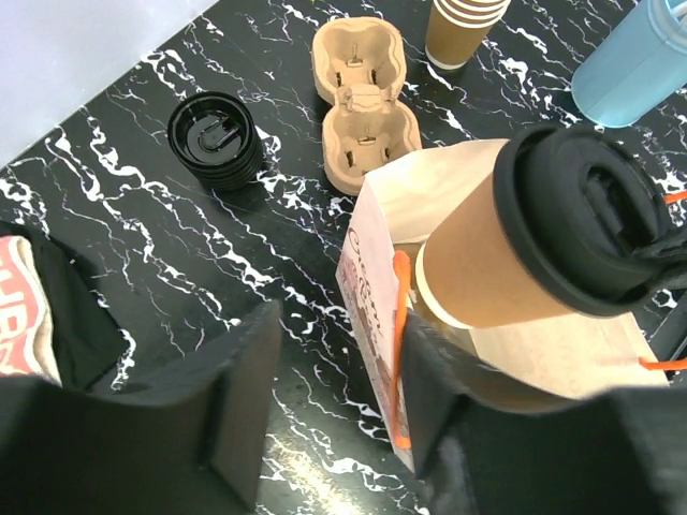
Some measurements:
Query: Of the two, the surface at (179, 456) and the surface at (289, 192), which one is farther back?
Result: The surface at (289, 192) is deeper.
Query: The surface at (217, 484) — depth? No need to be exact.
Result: The camera is 8 centimetres from the surface at (217, 484).
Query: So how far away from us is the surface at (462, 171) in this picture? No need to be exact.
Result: That's 27 centimetres.
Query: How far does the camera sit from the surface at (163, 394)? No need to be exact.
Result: 7 centimetres, roughly.
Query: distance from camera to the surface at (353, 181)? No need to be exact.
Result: I'd say 45 centimetres.
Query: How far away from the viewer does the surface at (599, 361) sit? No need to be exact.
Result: Roughly 26 centimetres from the viewpoint.
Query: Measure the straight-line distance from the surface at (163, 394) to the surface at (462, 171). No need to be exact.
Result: Approximately 24 centimetres.
